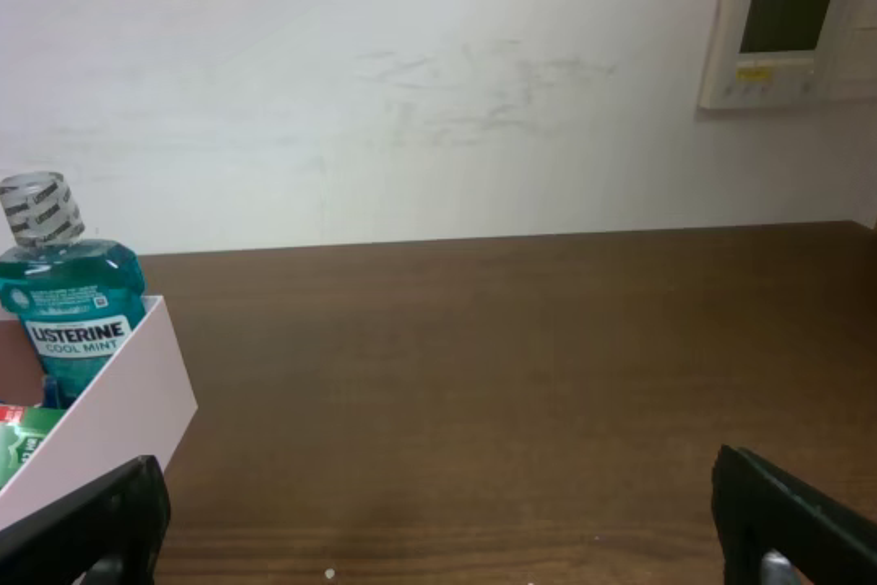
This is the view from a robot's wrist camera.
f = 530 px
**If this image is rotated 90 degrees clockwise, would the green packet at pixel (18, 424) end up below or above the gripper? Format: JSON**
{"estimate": "above"}

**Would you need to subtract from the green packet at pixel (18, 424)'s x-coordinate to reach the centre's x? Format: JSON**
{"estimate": "no"}

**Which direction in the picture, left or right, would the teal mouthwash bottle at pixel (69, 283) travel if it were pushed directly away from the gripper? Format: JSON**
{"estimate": "left"}

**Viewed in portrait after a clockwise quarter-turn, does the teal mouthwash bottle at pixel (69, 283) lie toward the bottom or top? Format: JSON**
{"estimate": "top"}

